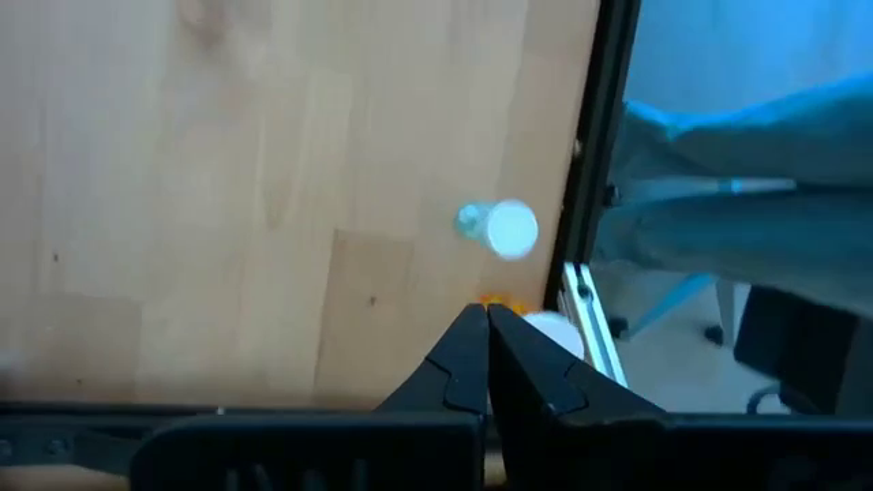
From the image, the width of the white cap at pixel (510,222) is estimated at 27 millimetres.
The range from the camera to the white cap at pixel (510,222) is 217 millimetres.
